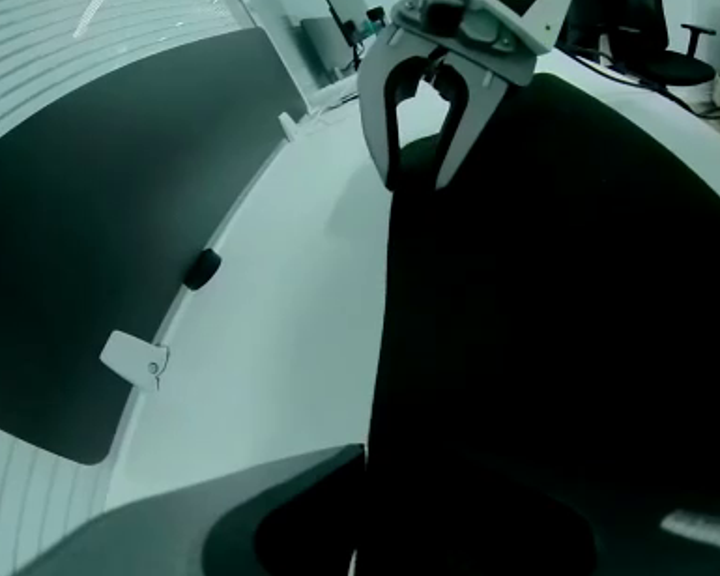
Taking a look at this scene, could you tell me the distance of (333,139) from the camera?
1.445 ft

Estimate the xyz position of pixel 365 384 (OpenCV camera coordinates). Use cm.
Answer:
(0.3, 5.2, 14.5)

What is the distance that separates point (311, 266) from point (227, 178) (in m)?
0.26

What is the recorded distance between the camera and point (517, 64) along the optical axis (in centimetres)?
14.6

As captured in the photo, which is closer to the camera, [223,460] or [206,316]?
[223,460]

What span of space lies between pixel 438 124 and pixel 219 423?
0.39 metres

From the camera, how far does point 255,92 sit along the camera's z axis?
1.537ft

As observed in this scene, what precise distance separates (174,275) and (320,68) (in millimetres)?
982

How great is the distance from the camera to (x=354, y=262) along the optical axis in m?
0.21

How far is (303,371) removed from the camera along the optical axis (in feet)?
0.56

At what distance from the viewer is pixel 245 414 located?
0.547ft

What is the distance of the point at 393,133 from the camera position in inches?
7.07

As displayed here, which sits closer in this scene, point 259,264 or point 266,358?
point 266,358

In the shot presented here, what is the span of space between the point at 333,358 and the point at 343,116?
520mm

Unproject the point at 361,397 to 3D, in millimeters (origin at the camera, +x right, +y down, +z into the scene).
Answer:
(1, 57, 141)

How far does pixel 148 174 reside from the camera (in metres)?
0.27

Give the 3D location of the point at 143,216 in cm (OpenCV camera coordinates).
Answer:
(-22.8, -7.8, 25.9)

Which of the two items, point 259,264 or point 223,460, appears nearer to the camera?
point 223,460

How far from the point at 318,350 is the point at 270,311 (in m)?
0.07

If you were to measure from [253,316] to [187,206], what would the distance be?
0.639ft

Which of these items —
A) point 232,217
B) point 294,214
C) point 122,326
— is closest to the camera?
point 122,326

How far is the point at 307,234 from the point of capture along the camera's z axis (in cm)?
27.1

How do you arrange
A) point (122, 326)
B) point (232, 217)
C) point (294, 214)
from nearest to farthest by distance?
point (122, 326) → point (294, 214) → point (232, 217)
